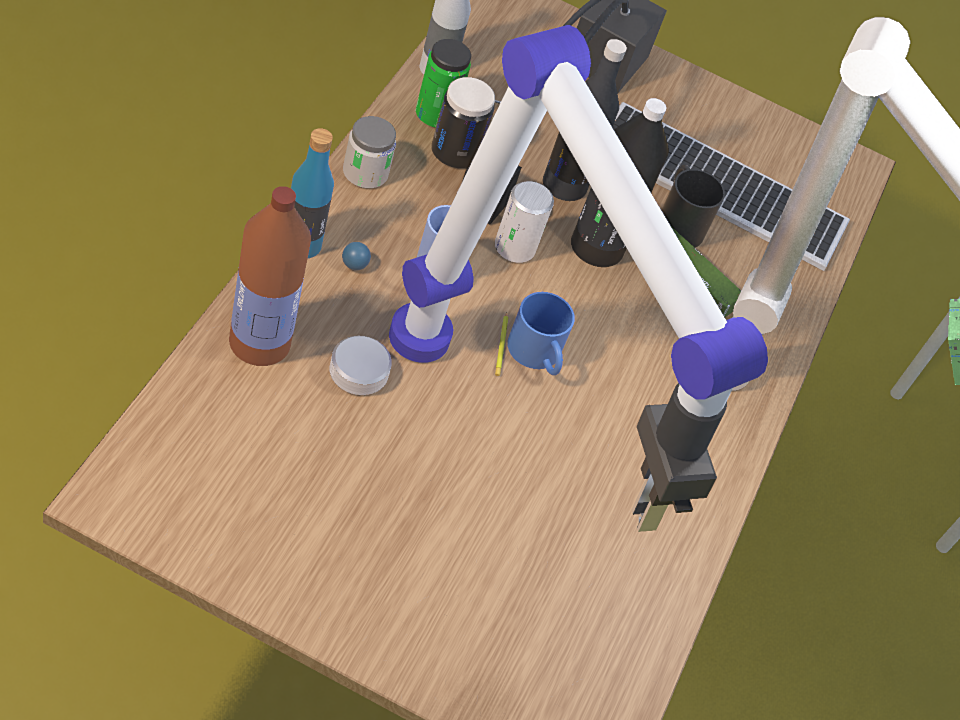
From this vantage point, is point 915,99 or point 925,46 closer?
point 915,99

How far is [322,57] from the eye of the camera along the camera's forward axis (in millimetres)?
3603

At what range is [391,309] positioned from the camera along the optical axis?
7.471 feet

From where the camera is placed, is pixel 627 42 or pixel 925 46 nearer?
pixel 627 42

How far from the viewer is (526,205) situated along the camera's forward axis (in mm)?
2291

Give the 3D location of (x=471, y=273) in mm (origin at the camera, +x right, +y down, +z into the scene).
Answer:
(-12, -120, 2129)

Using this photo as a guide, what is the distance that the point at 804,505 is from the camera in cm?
312.7

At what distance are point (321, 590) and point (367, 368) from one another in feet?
1.12

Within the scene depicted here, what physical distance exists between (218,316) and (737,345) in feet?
2.90

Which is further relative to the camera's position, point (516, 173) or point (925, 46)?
point (925, 46)

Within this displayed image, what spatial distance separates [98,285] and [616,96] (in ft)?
4.09

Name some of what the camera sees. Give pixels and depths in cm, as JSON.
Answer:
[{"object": "mug", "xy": [541, 331], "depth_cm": 230.8}]

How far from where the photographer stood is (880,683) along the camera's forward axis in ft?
9.56

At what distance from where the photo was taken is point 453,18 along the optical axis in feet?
8.14

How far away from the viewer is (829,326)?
3.44 meters

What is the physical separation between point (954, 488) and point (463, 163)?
55.57 inches

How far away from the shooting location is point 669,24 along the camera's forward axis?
3.95 metres

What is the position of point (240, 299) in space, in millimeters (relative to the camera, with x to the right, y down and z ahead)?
(-324, -82, 2077)
